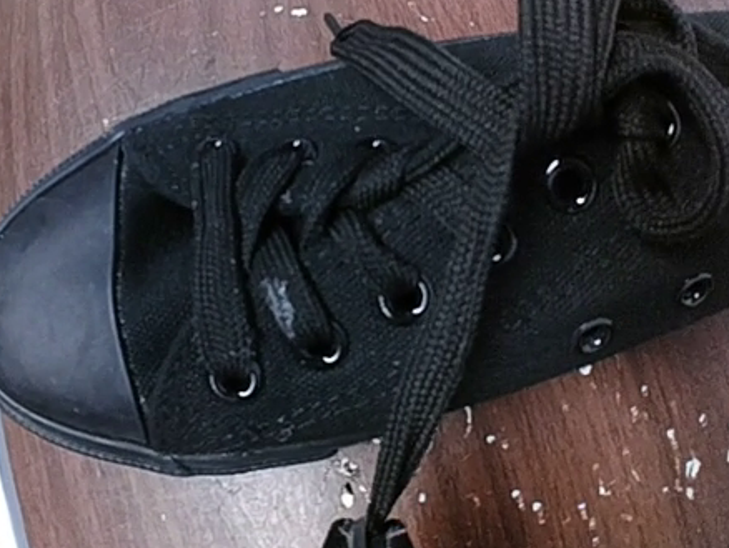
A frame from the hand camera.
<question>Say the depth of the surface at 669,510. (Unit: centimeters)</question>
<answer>Around 11.9 centimeters.</answer>
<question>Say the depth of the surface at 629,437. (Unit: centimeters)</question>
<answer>Around 12.4 centimeters.</answer>
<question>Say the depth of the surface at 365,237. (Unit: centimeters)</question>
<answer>Around 9.1 centimeters.</answer>
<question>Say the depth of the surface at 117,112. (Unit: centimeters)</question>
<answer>Around 16.3 centimeters.</answer>
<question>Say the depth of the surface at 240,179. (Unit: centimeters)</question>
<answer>Around 10.2 centimeters.</answer>
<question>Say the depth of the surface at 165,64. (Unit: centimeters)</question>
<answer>Around 16.4 centimeters.</answer>
